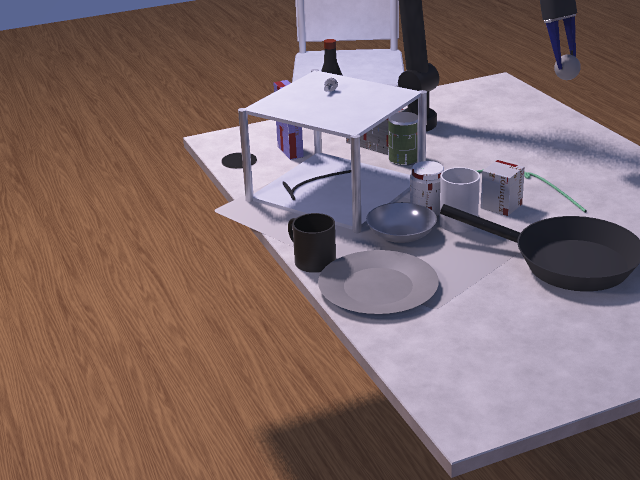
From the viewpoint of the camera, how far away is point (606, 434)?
2749mm

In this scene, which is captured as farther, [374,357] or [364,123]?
[364,123]

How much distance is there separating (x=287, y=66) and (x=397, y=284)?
3.64 metres

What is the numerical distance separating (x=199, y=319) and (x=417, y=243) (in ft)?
4.62

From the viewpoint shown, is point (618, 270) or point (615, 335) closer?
point (615, 335)

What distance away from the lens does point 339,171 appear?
235.8 centimetres

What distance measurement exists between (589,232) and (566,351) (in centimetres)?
39.6

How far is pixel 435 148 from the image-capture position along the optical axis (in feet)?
8.11

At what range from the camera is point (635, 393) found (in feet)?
5.32

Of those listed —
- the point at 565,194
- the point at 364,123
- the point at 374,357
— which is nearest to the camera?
the point at 374,357

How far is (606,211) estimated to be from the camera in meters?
2.16

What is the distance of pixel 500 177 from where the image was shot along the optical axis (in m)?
2.12

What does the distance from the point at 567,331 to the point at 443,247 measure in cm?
36.0

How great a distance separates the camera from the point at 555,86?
500.6 centimetres

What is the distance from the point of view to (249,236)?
149.25 inches

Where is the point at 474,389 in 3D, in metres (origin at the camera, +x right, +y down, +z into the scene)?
(0.252, 0.244, 1.645)

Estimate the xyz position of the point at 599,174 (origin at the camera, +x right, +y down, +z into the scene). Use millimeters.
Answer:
(642, -150, 2313)
